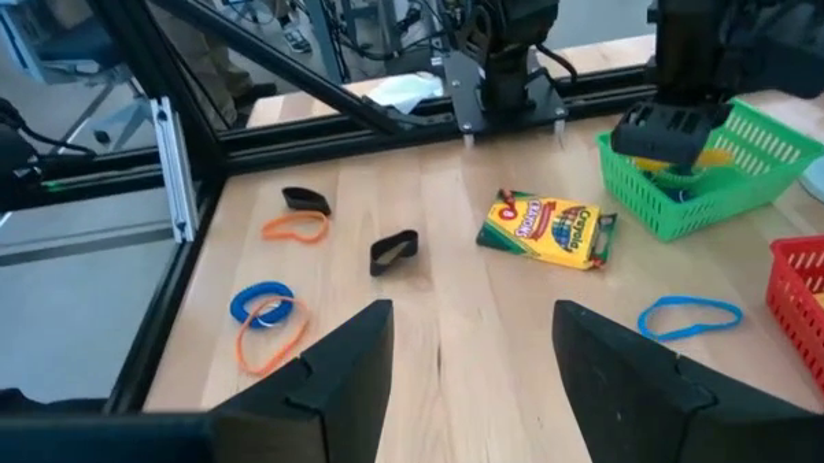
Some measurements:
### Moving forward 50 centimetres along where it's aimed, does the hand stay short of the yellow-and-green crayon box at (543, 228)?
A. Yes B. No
B.

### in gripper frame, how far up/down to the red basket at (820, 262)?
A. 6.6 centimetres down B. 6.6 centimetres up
A.

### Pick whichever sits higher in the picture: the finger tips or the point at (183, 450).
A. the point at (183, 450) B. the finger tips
B.

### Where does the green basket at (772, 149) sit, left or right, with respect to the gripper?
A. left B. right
B.

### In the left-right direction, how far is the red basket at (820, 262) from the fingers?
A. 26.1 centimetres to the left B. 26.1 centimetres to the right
B.

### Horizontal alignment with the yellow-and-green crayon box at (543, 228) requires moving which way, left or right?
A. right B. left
A.

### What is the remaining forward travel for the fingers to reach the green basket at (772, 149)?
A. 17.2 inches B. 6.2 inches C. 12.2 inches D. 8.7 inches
C.

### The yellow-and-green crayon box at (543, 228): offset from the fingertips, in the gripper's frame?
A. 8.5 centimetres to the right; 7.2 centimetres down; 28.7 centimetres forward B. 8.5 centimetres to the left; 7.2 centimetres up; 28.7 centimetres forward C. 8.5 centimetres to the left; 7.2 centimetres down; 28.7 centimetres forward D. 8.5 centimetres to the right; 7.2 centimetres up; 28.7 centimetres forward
A.

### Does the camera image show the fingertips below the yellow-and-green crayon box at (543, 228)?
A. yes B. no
A.

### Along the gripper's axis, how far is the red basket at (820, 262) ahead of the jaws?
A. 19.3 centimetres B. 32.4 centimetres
A.

